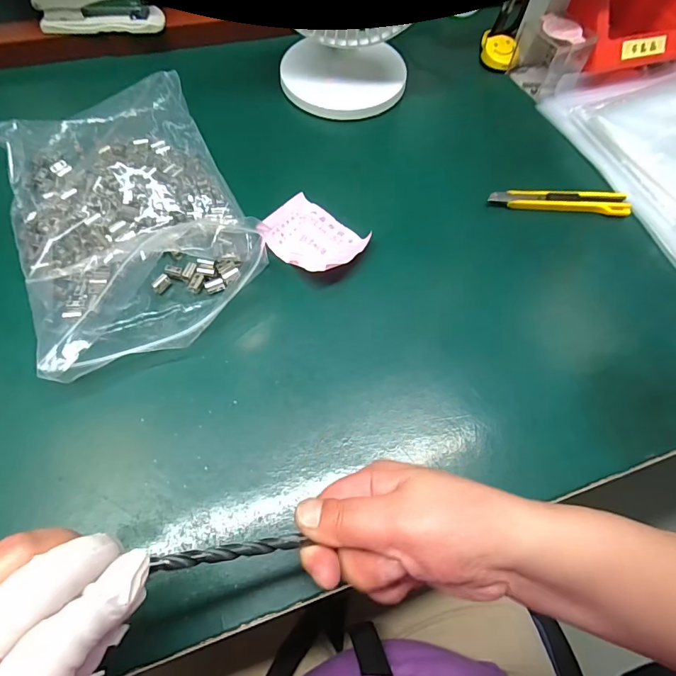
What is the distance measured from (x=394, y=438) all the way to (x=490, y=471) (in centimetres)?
6.8

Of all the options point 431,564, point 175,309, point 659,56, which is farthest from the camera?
point 659,56

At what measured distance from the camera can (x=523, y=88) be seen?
495mm

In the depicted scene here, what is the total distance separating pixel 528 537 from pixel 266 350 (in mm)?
211

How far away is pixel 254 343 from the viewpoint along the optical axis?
1.097 ft

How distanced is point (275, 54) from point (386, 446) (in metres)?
0.441

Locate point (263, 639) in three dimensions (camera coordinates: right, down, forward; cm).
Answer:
(-8.3, 33.6, 48.7)

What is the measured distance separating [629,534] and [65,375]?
0.337 metres

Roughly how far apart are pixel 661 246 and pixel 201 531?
442 millimetres

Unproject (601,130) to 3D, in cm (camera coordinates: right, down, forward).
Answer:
(26.0, -20.4, 43.0)

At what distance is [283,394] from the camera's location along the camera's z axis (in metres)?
0.318

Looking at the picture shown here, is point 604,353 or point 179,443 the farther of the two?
point 604,353

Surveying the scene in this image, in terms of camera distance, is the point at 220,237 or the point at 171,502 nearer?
the point at 171,502

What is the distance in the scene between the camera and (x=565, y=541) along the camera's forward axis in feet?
0.659

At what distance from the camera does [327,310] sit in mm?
352

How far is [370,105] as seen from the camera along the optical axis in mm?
461

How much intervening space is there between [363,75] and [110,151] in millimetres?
272

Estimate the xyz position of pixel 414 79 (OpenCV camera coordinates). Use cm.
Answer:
(8.6, -29.3, 49.4)

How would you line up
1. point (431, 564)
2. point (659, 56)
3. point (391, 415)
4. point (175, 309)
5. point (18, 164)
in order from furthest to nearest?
point (659, 56) > point (18, 164) > point (175, 309) > point (391, 415) > point (431, 564)

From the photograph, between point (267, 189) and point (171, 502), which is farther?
point (267, 189)

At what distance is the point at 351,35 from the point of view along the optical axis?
40.9 centimetres

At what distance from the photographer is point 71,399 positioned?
30.7cm

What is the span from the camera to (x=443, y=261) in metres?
0.380
